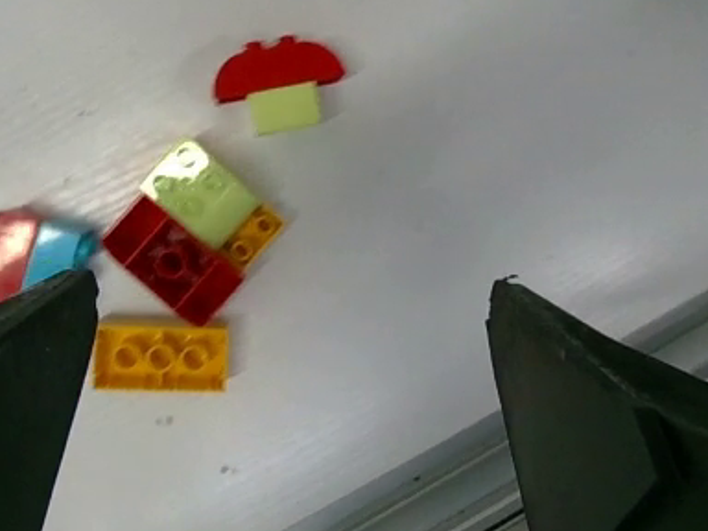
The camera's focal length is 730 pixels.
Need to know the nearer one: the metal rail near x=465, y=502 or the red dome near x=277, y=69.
The red dome
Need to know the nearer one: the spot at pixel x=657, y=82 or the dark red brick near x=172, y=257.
The dark red brick near x=172, y=257
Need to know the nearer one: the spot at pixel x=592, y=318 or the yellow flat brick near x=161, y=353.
The yellow flat brick near x=161, y=353
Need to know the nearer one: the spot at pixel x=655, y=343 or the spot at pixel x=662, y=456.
The spot at pixel x=662, y=456
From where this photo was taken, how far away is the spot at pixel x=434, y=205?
Around 15.0 inches
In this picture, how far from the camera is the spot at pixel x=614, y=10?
Around 15.0 inches
